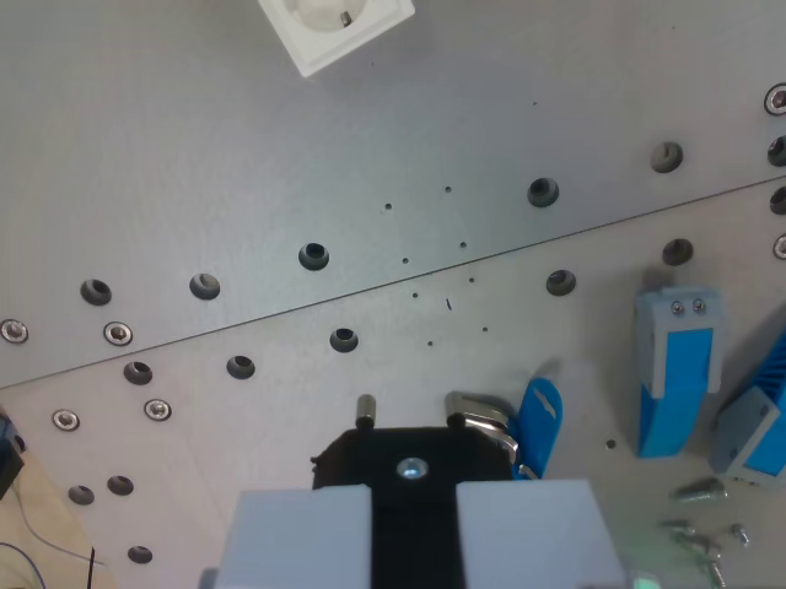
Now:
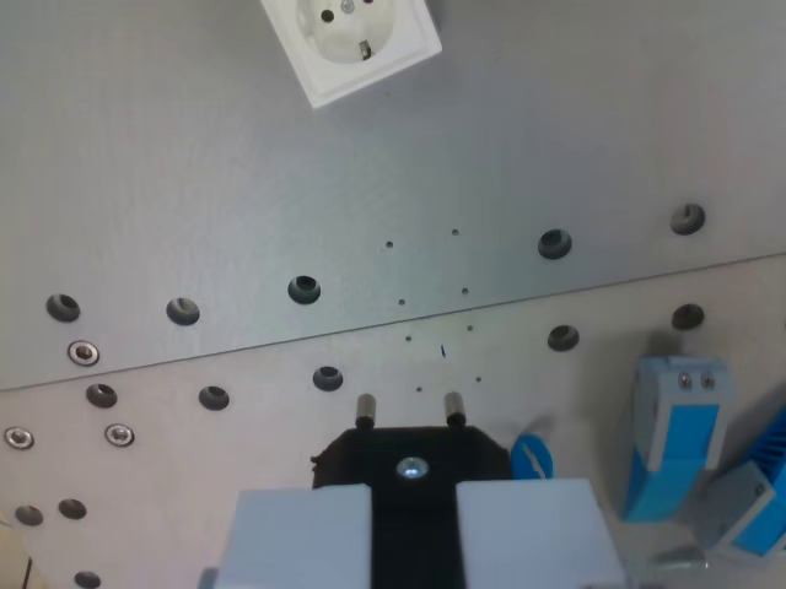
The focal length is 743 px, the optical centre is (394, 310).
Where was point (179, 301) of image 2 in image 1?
[201, 277]
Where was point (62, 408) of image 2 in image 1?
[102, 388]
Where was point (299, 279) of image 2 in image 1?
[308, 246]
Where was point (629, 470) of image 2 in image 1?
[639, 407]
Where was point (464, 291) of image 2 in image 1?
[462, 245]
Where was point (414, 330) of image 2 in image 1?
[419, 287]
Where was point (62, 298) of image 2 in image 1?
[94, 284]
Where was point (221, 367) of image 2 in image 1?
[245, 337]
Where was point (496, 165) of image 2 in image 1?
[480, 120]
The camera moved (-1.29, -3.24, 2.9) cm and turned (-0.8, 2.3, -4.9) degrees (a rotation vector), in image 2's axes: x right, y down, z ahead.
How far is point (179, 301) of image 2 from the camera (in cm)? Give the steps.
In image 1: (201, 277)
Lens distortion: small
Corrected for the turn = (201, 277) rotated by (0.8, -2.3, 4.9) degrees = (173, 248)
Disparity in y = 248 - 301 = -53 px
Pixels from centre = 248 - 310 = -62 px
Depth = (focal length * move down - pixels from centre * move ahead) / disparity = (743 * (-3.24) - (-62) * 2.9) / (-53) = (-2407.32 - (-179.8)) / (-53) = -2227.52 / (-53) = 42.0 cm
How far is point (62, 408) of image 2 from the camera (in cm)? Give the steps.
In image 1: (102, 388)
Lens distortion: small
Corrected for the turn = (102, 388) rotated by (0.8, -2.3, 4.9) degrees = (62, 352)
Disparity in y = 352 - 408 = -56 px
Pixels from centre = 352 - 310 = 42 px
Depth = (focal length * move down - pixels from centre * move ahead) / disparity = (743 * (-3.24) - 42 * 2.9) / (-56) = (-2407.32 - 121.8) / (-56) = -2529.12 / (-56) = 45.2 cm
